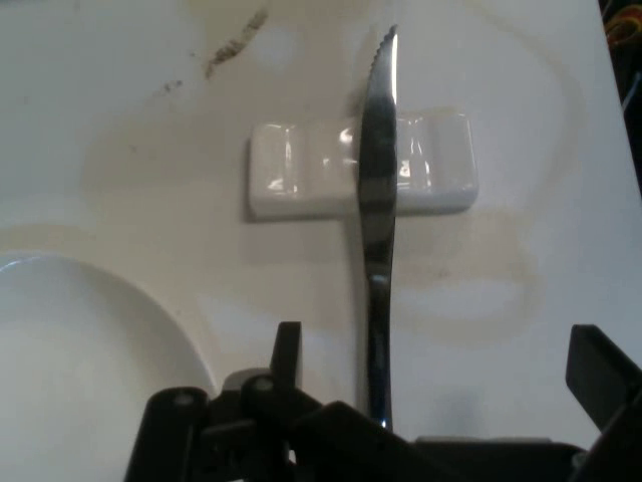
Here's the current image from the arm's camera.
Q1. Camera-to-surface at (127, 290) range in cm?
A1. 24.2 centimeters.

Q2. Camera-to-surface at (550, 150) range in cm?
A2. 27.4 centimeters.

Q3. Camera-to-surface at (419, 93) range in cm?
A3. 28.1 centimeters.

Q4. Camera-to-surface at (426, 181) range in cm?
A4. 25.4 centimeters.

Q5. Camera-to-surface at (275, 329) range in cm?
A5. 25.6 centimeters.

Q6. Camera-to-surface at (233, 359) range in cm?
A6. 25.2 centimeters.

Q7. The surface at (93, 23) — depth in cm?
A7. 29.0 centimeters.

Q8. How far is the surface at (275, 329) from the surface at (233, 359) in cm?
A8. 2.1 centimeters.

